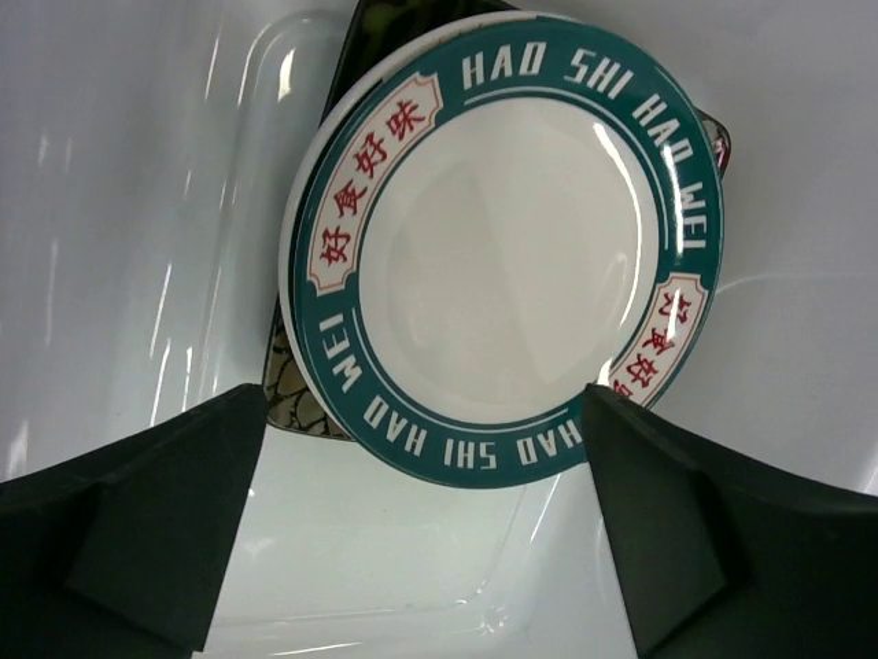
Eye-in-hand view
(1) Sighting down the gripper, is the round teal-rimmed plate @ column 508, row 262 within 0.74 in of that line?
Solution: nope
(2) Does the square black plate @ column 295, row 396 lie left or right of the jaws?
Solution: left
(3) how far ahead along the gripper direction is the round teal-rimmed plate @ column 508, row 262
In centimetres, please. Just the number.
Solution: 8.6
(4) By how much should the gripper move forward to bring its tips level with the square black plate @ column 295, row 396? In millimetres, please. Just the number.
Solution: 43
